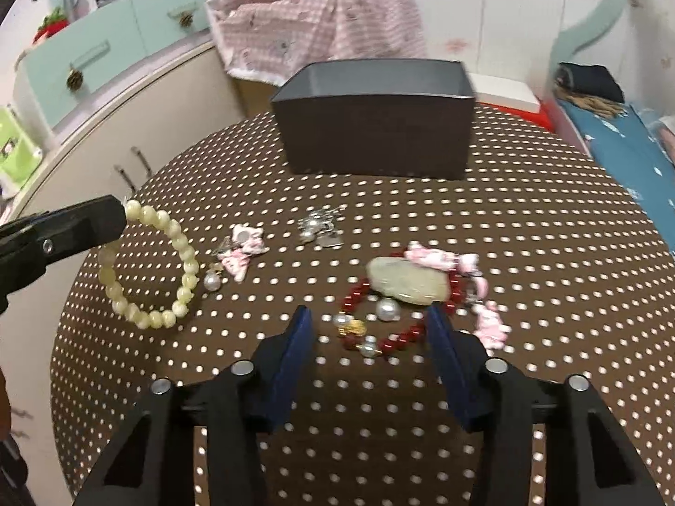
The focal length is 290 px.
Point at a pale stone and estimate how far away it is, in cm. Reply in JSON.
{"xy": [399, 279], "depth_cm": 14.4}
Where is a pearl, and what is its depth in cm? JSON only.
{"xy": [133, 209], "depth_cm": 9.9}
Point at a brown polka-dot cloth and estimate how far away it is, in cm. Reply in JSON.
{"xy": [370, 455], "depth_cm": 10.3}
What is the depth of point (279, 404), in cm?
7.2
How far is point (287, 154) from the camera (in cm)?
21.6
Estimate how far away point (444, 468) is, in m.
0.095
